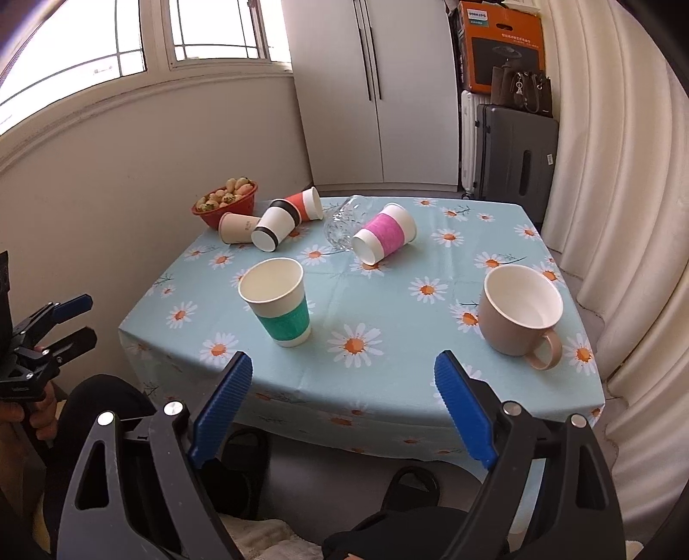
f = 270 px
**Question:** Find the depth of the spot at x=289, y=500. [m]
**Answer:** Somewhere near 0.47 m.

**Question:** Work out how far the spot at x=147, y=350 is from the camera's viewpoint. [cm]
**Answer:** 38 cm or so.

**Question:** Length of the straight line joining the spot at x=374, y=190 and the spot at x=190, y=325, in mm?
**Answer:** ~1622 mm

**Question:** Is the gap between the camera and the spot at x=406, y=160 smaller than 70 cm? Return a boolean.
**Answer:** False

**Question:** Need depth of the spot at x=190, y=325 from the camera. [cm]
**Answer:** Its depth is about 38 cm.

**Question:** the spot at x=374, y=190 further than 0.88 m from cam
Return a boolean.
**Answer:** True

